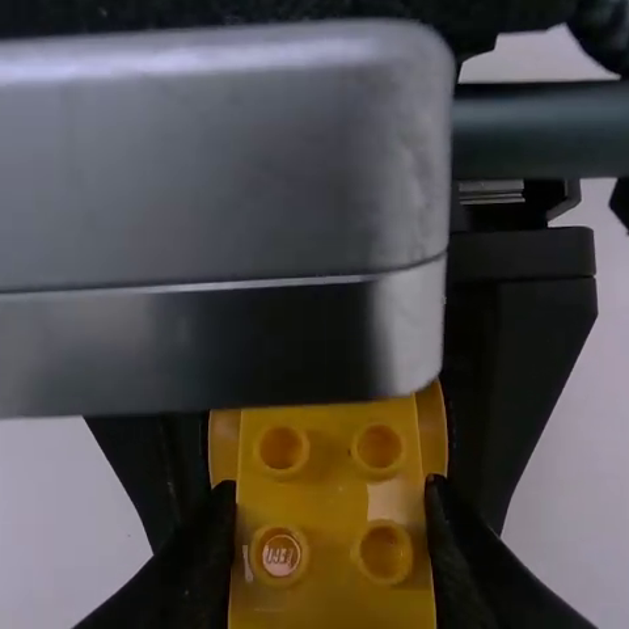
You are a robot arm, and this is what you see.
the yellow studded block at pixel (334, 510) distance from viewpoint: 8 cm
